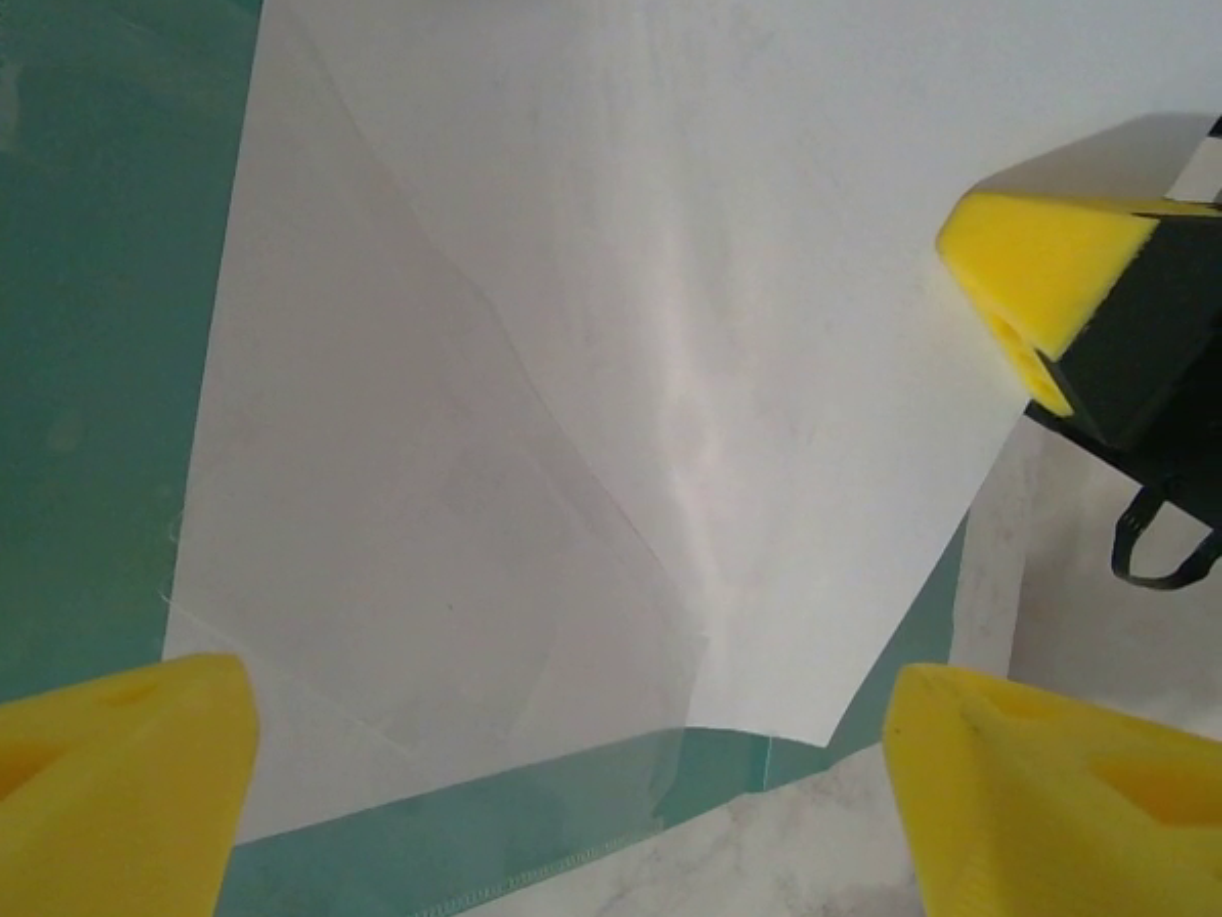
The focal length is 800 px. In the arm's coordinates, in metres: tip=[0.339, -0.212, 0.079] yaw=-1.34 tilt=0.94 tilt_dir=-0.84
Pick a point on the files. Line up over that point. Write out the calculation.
Files: at (588, 373)
Spot straight below the gripper: (279, 591)
Offset right in the picture ≈ 0.082 m
Offset up in the picture ≈ 0.035 m
Picture right, in the arm's axes = (cos(yaw), sin(yaw)) = (cos(-1.34), sin(-1.34)) = (0.229, -0.973)
Picture up, in the arm's axes = (-sin(yaw), cos(yaw)) = (0.973, 0.229)
Move = offset right * picture right + offset up * picture up = 0.082 * (0.229, -0.973) + 0.035 * (0.973, 0.229) = (0.053, -0.072) m
Target = tip + move = (0.339, -0.212) + (0.053, -0.072) = (0.392, -0.284) m
Length of the move = sqrt(0.053^2 + (-0.072)^2) = 0.089 m
Lined up already (within 0.02 m)? 0.089 >= 0.02, so no
